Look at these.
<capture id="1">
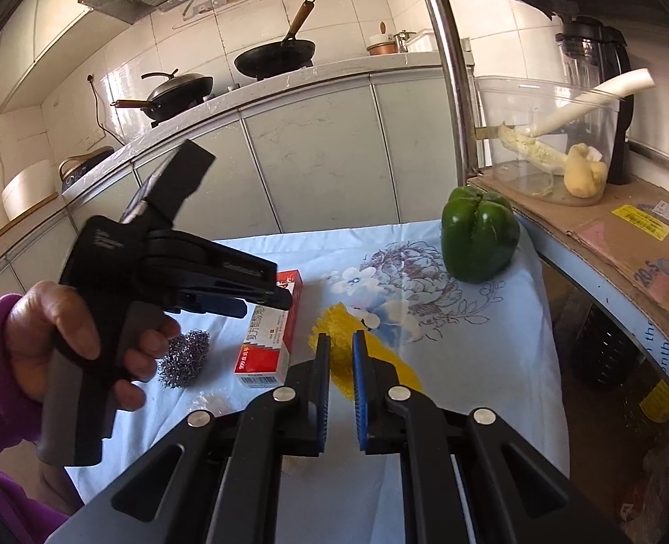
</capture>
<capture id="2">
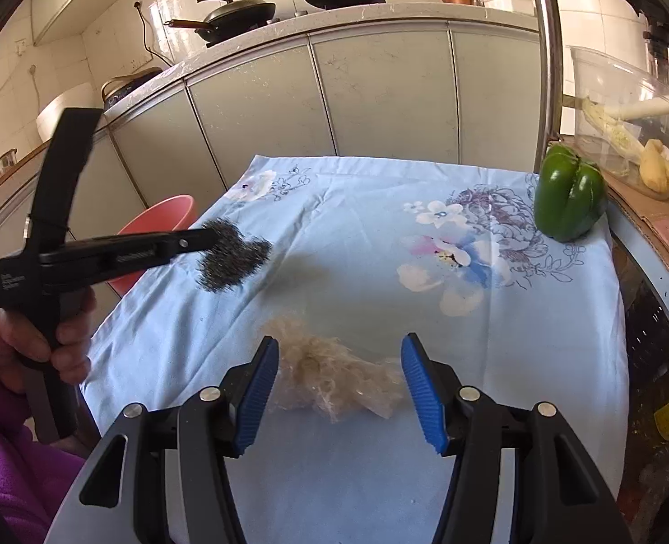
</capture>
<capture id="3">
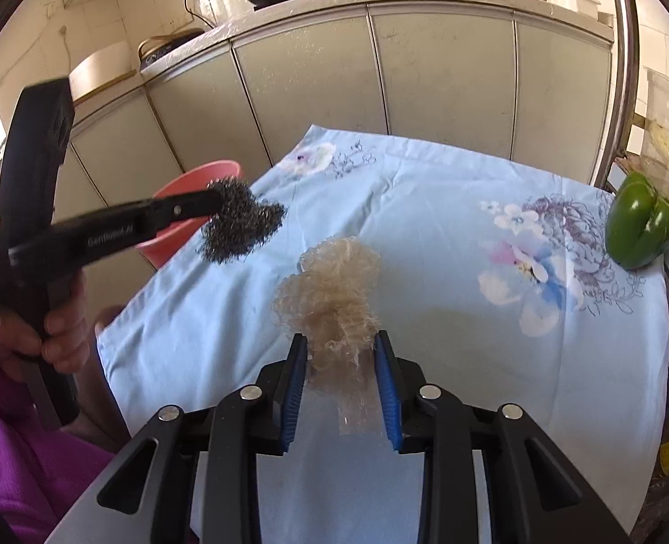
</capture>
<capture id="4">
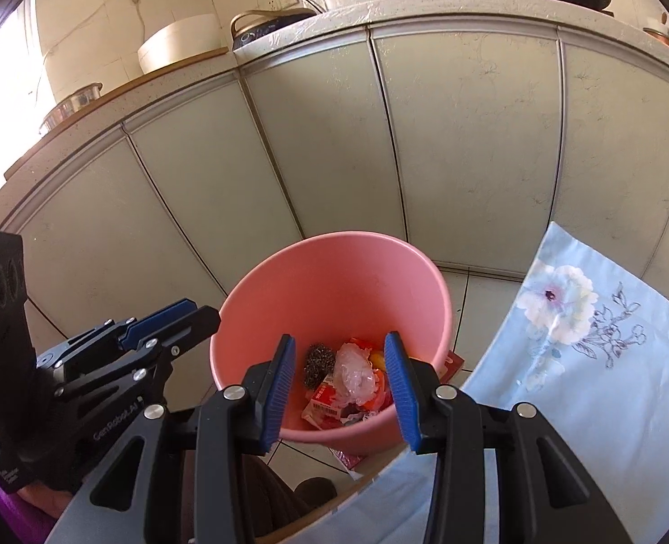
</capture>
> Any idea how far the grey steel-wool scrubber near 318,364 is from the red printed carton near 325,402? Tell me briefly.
6.3 cm or so.
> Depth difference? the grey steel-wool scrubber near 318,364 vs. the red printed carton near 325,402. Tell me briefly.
Just about 5.3 cm.
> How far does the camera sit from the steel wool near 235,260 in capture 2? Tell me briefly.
21.7 cm or so.
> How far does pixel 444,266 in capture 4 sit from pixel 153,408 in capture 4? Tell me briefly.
Roughly 83.8 cm in a straight line.
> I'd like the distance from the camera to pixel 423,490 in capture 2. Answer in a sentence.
It's roughly 11.0 cm from the lens.
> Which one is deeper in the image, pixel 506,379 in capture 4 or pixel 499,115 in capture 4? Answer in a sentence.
Pixel 499,115 in capture 4 is the farther one.
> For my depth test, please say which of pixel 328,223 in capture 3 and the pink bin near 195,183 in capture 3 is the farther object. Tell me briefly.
The pink bin near 195,183 in capture 3, by depth.
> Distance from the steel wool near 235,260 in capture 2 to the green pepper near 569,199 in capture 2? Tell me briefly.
About 29.1 cm, straight-line.
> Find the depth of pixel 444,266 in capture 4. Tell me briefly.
Estimated at 80.3 cm.
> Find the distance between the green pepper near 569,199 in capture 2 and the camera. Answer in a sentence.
It's 16.9 cm away.
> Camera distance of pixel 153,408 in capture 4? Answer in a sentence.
The depth is 6.5 cm.
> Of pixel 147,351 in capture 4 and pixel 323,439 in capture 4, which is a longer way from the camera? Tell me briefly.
Pixel 323,439 in capture 4, by depth.
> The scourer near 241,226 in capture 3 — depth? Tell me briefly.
Estimated at 17.9 cm.
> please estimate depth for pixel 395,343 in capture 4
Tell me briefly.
Close to 11.1 cm.
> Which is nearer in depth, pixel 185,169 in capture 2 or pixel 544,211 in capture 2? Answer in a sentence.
Pixel 544,211 in capture 2 is nearer.
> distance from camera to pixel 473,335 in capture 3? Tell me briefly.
Approximately 17.1 cm.
